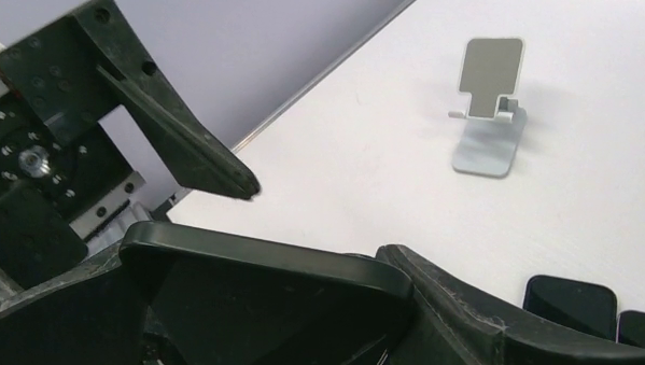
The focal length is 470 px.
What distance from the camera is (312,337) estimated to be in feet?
0.375

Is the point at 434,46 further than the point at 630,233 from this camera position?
Yes

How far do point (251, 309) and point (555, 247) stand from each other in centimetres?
48.3

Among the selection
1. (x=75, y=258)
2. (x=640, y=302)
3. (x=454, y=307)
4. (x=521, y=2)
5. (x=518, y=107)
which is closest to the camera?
(x=454, y=307)

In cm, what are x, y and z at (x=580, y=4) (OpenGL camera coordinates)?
(36.5, 25.2, -70.3)

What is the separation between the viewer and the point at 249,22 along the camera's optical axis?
0.726m

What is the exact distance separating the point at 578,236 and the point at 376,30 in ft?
1.599

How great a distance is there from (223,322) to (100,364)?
0.099 feet

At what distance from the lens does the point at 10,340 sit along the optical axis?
0.215ft

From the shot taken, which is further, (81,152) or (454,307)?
(81,152)

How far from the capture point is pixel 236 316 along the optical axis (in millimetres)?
112

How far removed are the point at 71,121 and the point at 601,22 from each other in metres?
0.702

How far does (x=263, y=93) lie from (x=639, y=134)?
1.755 ft

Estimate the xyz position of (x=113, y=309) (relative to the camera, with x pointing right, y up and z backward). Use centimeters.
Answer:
(-4.9, -3.0, -10.3)

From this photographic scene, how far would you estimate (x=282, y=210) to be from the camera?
662mm

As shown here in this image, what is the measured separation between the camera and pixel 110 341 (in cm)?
10.1

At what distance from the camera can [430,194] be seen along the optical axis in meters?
0.601

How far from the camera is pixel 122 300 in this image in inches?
4.29

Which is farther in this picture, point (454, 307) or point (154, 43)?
point (154, 43)

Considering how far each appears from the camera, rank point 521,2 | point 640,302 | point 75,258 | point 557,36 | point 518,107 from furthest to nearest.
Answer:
point 521,2, point 557,36, point 518,107, point 640,302, point 75,258

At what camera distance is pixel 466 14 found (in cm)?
77.2

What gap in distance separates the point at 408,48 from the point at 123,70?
631 mm

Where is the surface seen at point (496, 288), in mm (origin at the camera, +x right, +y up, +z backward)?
(182, -111, -507)
